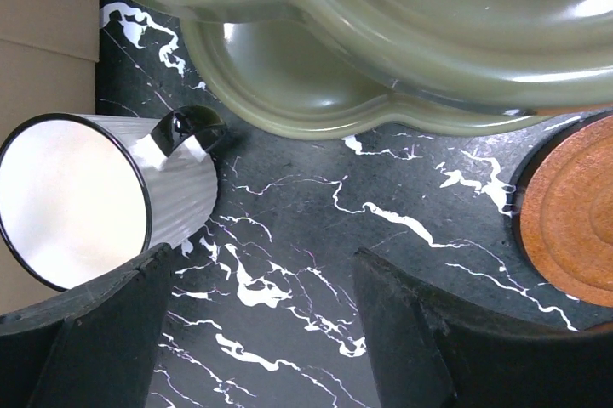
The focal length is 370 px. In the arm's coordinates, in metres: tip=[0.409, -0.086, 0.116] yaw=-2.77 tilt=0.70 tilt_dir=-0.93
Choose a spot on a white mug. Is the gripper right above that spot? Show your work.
White mug: pixel (105, 180)
Where the gripper would land: (296, 203)
Gap right in the picture ~ -0.076 m
Gap up in the picture ~ 0.024 m
Picture right, in the arm's axes = (cos(yaw), sin(yaw)) = (cos(-2.77), sin(-2.77)) = (-0.932, -0.363)
Picture up, in the arm's axes = (-sin(yaw), cos(yaw)) = (0.363, -0.932)
Move = gap right * picture right + gap up * picture up = -0.076 * (-0.932, -0.363) + 0.024 * (0.363, -0.932) = (0.080, 0.005) m
Target = tip + move = (0.409, -0.086) + (0.080, 0.005) = (0.489, -0.081) m
Length of the move = sqrt(0.080**2 + 0.005**2) = 0.080 m
Lined up (within 0.02 m)? 0.080 >= 0.02, so no
